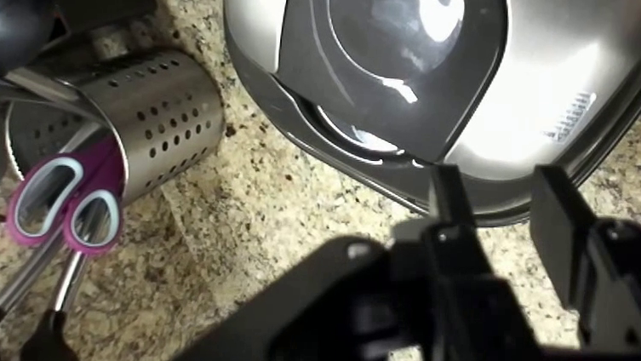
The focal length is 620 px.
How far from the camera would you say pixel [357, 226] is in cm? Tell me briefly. 57.4 cm, roughly.
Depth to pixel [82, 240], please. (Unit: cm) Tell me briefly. Depth: 47.1 cm.
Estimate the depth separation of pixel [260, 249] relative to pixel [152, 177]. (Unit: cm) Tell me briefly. by 12.0 cm
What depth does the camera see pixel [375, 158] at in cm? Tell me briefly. It's roughly 34.0 cm from the lens.
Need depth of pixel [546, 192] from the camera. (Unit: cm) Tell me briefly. Roughly 15.2 cm.
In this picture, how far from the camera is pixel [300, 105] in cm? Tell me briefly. That's 33.0 cm.
